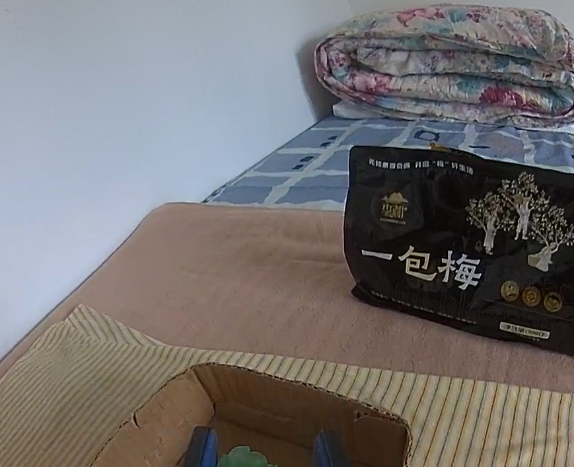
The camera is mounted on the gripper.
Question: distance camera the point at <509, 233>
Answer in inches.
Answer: roughly 11.9 inches

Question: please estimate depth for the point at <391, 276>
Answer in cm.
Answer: roughly 36.7 centimeters

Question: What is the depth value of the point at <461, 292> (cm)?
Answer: roughly 33.1 centimeters

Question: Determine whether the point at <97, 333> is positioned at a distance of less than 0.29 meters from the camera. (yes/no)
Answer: no

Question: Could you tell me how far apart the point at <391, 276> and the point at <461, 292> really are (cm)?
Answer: roughly 6.7 centimeters

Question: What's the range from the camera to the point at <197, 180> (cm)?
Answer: roughly 78.1 centimeters

